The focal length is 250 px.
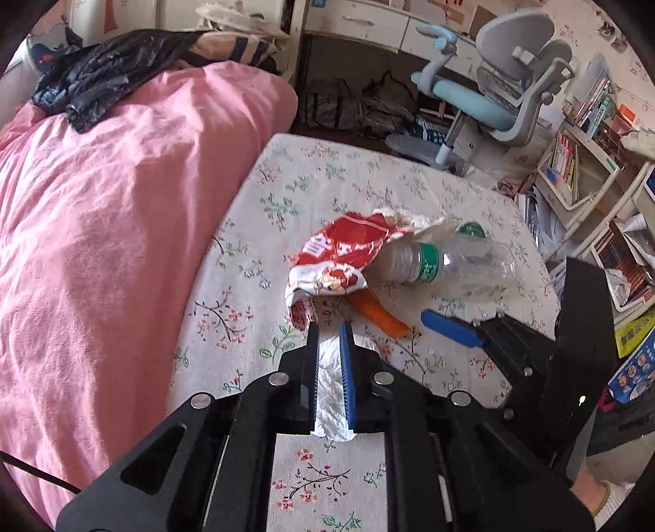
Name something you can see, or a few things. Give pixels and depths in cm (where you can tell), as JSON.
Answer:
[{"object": "orange peel strip", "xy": [381, 317], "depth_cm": 20.3}, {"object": "pink duvet", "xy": [102, 246]}, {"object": "red snack wrapper", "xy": [340, 254], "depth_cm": 19.4}, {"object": "floral-clothed table", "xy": [328, 172], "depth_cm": 32.7}, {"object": "desk chair", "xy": [504, 94], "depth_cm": 48.9}, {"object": "crumpled white tissue", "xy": [330, 393], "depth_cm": 14.6}]

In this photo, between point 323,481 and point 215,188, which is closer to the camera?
point 323,481

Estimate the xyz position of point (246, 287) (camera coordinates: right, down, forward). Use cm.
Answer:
(-6.9, 1.8, 21.1)

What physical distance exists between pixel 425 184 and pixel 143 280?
390 millimetres

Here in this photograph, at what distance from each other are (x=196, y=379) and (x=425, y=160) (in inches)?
41.85

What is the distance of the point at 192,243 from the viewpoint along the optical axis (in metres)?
0.216

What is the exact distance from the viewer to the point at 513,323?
15.6 cm

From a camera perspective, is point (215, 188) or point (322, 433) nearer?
point (322, 433)

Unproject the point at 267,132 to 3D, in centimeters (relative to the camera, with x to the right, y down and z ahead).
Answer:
(-10.0, -22.9, 38.1)

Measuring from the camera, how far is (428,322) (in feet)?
0.645

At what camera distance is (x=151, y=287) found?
0.558ft

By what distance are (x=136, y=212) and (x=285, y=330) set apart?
0.575 feet

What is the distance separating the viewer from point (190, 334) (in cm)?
17.6

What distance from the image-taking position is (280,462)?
0.446 feet

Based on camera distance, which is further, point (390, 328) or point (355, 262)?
point (390, 328)

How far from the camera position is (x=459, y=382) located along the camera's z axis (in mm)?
195

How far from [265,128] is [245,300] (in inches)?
12.62

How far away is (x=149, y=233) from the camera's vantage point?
18.4 cm
